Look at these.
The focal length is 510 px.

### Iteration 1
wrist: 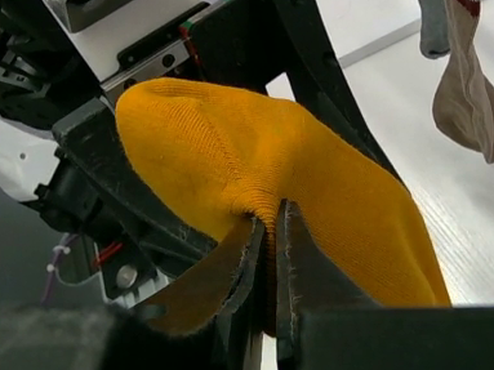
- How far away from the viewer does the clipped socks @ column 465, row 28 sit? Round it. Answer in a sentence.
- The z-distance from the camera to the clipped socks @ column 465, row 28 is 23 centimeters.

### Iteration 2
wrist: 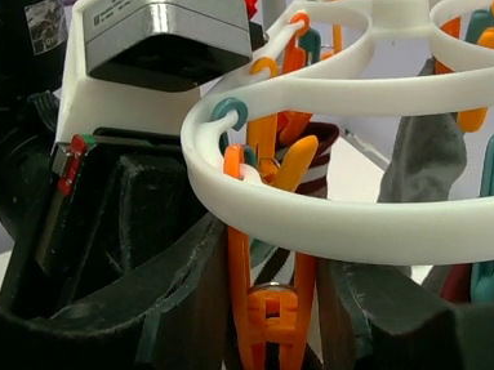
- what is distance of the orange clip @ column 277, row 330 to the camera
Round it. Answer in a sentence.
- The orange clip @ column 277, row 330 lies at roughly 13 centimeters from the camera.
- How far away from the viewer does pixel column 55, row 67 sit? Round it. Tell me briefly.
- Pixel column 55, row 67 sits 23 centimeters from the camera.
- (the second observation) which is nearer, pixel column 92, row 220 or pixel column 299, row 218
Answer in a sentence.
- Between pixel column 92, row 220 and pixel column 299, row 218, the lens is nearest to pixel column 299, row 218.
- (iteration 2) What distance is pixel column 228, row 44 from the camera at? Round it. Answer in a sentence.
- In camera coordinates, pixel column 228, row 44 has a depth of 16 centimeters.
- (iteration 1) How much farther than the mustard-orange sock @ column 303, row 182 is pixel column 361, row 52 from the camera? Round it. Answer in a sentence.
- The depth of pixel column 361, row 52 exceeds that of the mustard-orange sock @ column 303, row 182 by 47 centimeters.
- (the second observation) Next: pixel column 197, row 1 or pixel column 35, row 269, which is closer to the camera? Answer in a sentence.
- For pixel column 197, row 1 versus pixel column 35, row 269, closer to the camera is pixel column 197, row 1.
